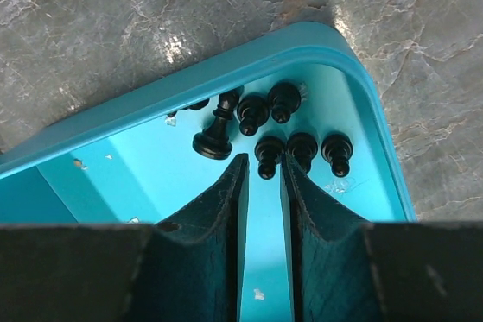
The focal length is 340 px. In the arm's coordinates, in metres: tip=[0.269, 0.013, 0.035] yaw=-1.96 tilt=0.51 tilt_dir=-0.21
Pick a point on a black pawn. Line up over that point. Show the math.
Black pawn: pixel (337, 149)
Spot straight below the gripper: (266, 144)
Gap right in the image: about 0.034 m
Gap up in the image: about 0.000 m
Image right, in the arm's axes = (cos(yaw), sin(yaw)) = (cos(-1.96), sin(-1.96)) = (-0.379, -0.925)
Image up, in the arm's axes = (-sin(yaw), cos(yaw)) = (0.925, -0.379)
Move = gap right * image right + gap up * image up = 0.034 * (-0.379, -0.925) + 0.000 * (0.925, -0.379) = (-0.013, -0.031) m
Target = tip + move = (0.269, 0.013) + (-0.013, -0.031) = (0.256, -0.018) m
Length of the move = sqrt((-0.013)^2 + (-0.031)^2) = 0.034 m
Lined up before the move (within 0.02 m)? 0.034 >= 0.02, so no
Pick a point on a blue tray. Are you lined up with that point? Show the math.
Blue tray: pixel (111, 164)
Spot straight below the gripper: (266, 144)
Gap right in the image: about -0.086 m
Gap up in the image: about -0.019 m
Image right, in the arm's axes = (cos(yaw), sin(yaw)) = (cos(-1.96), sin(-1.96)) = (-0.379, -0.925)
Image up, in the arm's axes = (-sin(yaw), cos(yaw)) = (0.925, -0.379)
Move = gap right * image right + gap up * image up = -0.086 * (-0.379, -0.925) + (-0.019) * (0.925, -0.379) = (0.015, 0.087) m
Target = tip + move = (0.269, 0.013) + (0.015, 0.087) = (0.284, 0.100) m
Length of the move = sqrt(0.015^2 + 0.087^2) = 0.088 m
Lined up (within 0.02 m)? 0.088 >= 0.02, so no
